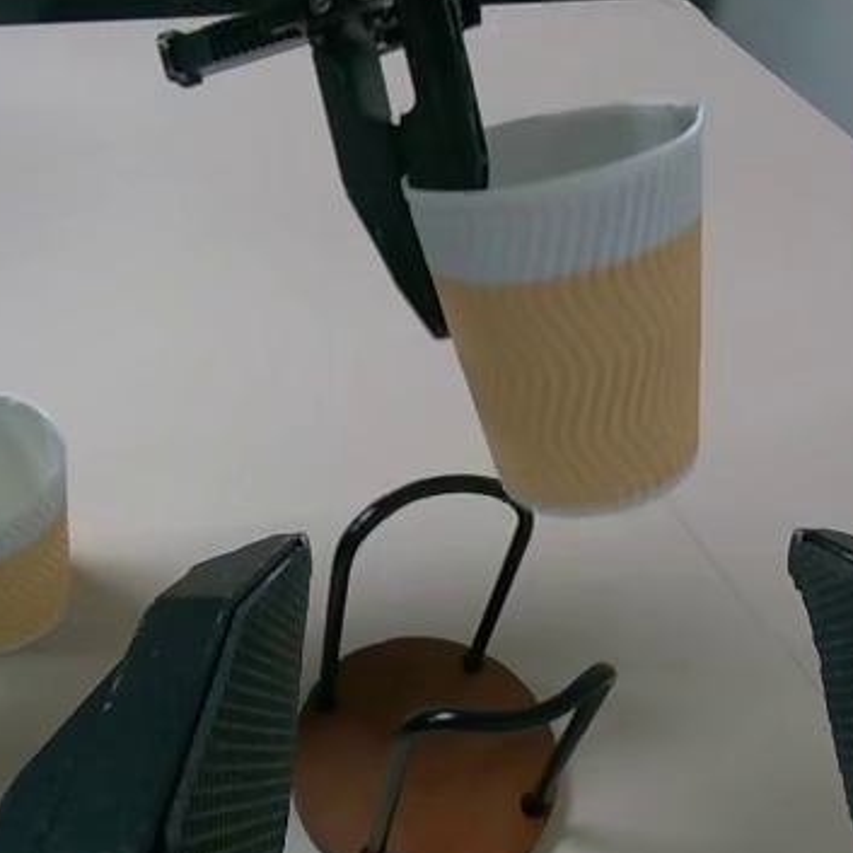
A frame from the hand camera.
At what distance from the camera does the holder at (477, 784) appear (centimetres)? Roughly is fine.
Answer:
37
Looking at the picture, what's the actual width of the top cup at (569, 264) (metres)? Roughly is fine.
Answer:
0.06
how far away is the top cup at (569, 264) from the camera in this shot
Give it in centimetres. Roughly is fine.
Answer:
21
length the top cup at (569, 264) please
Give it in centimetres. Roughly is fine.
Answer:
10
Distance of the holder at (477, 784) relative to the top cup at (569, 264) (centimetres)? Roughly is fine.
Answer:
23
